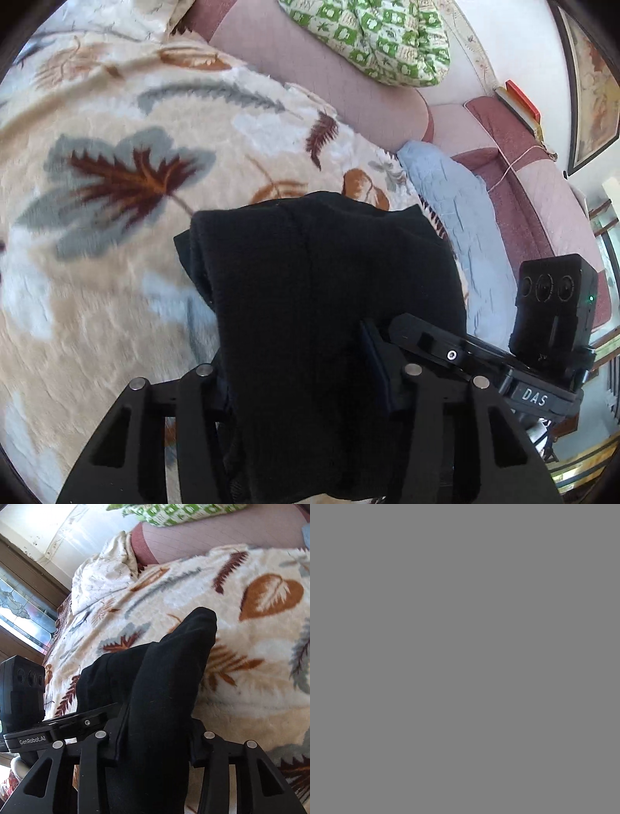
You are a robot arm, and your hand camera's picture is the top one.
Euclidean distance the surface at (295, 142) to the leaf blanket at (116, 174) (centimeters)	23.3
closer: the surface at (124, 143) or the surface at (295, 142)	surface at (124, 143)
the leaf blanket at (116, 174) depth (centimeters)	12.3
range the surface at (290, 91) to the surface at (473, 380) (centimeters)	49.9
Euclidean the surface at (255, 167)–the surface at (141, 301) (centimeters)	17.1
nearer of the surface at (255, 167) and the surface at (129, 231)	surface at (129, 231)
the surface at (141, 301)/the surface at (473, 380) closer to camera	surface at (473, 380)
